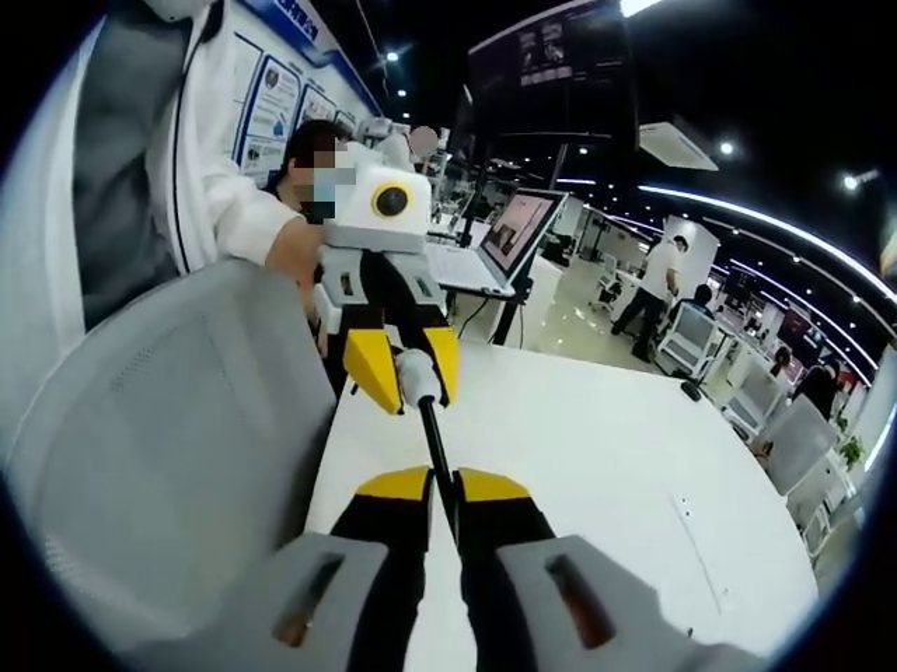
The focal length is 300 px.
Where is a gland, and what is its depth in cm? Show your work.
Position in the image: (415, 377)
Edge pixels: (398, 382), (436, 373)
Size in pixels = sqrt((436 - 398)^2 + (382 - 373)^2) = 39 px
Physical size: about 1.9 cm
Depth = focal length * physical size / size in pixels = 300 * 1.9 / 39 = 14.6 cm
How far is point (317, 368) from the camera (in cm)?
39.4
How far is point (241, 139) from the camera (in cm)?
126.4
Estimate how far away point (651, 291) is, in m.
2.879
